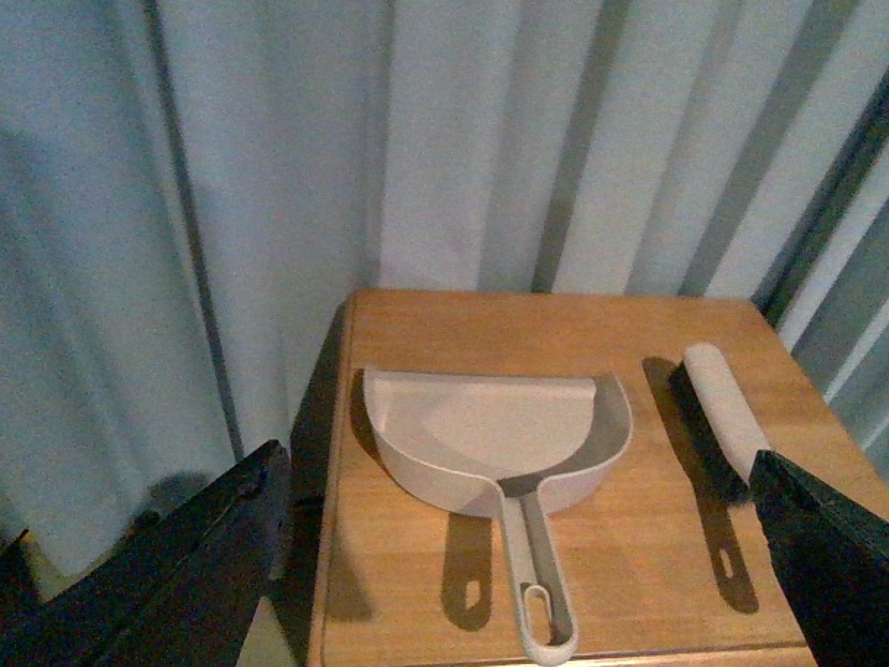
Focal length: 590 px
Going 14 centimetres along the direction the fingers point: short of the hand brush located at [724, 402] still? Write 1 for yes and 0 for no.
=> 1
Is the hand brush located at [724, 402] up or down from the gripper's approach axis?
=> down
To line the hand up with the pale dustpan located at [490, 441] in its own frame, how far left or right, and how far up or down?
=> right: 1.2 centimetres, down: 25.8 centimetres
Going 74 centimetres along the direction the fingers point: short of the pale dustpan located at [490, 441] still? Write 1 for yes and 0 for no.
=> 0
